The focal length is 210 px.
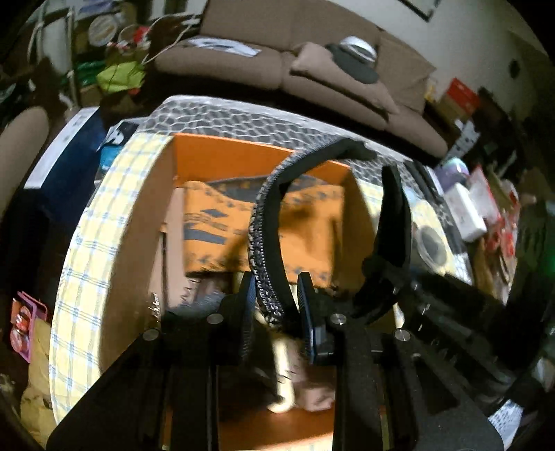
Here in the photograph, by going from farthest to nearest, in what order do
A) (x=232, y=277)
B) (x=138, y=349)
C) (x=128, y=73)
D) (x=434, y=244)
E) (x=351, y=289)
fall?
(x=128, y=73) > (x=434, y=244) > (x=351, y=289) > (x=232, y=277) > (x=138, y=349)

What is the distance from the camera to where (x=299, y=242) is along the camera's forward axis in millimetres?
256

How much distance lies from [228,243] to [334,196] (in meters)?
0.136

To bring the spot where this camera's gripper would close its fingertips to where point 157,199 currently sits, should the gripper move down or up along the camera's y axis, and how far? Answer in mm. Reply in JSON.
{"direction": "up", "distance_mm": 62}

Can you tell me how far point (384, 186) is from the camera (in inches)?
6.55

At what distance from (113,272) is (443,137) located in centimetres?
183.4

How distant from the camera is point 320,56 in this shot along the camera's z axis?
0.743m

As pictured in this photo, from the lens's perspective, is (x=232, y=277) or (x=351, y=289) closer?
(x=232, y=277)

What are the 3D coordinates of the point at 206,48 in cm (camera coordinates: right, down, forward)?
(-31.8, -80.5, 70.0)

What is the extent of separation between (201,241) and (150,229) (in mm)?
59

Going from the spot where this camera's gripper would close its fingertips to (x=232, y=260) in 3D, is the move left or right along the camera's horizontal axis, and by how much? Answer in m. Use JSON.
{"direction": "left", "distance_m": 0.044}

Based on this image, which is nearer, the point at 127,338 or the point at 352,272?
the point at 127,338

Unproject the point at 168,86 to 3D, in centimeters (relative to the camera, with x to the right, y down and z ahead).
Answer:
(-52.3, -67.1, 79.4)

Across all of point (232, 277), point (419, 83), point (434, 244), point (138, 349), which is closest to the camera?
point (138, 349)

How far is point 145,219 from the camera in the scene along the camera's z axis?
184 millimetres

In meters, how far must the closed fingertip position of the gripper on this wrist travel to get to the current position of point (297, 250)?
0.125

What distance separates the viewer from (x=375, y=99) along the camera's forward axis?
822mm

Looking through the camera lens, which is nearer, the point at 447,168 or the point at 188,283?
the point at 188,283

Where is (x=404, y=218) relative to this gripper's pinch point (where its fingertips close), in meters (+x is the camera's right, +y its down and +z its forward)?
(0.101, -0.039, 0.017)

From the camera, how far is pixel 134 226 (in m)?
0.162

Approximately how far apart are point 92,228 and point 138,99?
106.1 centimetres

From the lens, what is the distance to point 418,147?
1081mm

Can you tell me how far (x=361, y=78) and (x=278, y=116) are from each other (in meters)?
0.650

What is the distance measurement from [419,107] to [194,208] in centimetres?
183.1

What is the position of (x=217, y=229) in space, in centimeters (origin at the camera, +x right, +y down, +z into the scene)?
(-6.7, 0.7, 24.1)

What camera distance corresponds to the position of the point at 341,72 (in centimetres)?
75.9

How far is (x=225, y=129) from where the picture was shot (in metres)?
0.395
